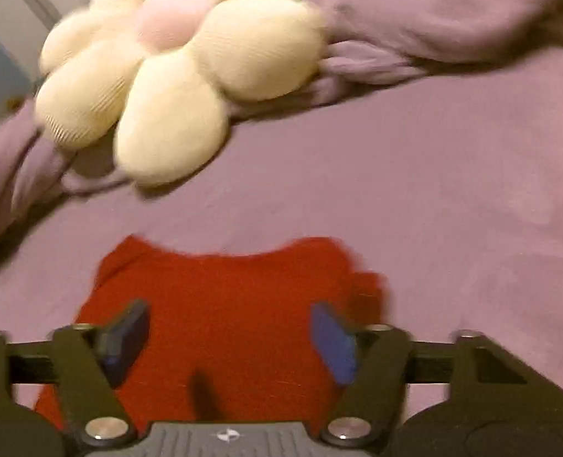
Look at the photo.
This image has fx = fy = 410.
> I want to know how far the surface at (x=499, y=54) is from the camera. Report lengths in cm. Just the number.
34.4
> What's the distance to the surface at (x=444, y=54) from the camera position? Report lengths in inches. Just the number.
14.5
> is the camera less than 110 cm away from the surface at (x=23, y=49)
no
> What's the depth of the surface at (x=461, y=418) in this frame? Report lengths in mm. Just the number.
59
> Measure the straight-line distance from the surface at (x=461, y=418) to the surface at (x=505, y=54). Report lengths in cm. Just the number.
40.9
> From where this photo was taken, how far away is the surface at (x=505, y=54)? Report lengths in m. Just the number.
0.348
